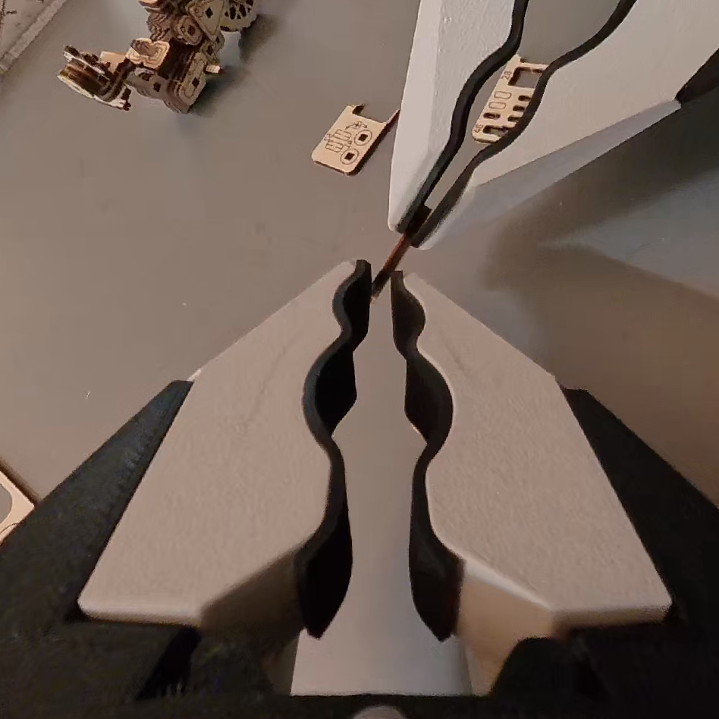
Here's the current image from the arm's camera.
Q1. What's the distance to the spot at pixel <353, 452> from the camera position? A rough figure will do. Write numbers in words.
A1. Eighteen centimetres.

Q2. Does the spot at pixel <234, 245> appear deeper in the image than the spot at pixel <529, 516>?
A2. Yes.

Q3. Give the depth of the spot at pixel <535, 388> relative to the camera. A rough figure will do. Write numbers in words.
A3. Nine centimetres.

Q4. Range to the spot at pixel <83, 277>? A rough figure will do. Write numbers in words.
A4. Twenty-six centimetres.

Q5. Where along the depth axis is the spot at pixel <89, 527>, counting from the camera? A rough figure will do. Write numbers in words.
A5. Eight centimetres.

Q6. Measure the straight-line distance from the spot at pixel <576, 489> to the spot at pixel <234, 245>. A rough figure will do. Write numbers in words.
A6. Eighteen centimetres.

Q7. How far into the scene is the spot at pixel <576, 489>, counting from the camera? A rough figure will do. Write numbers in words.
A7. Eight centimetres.

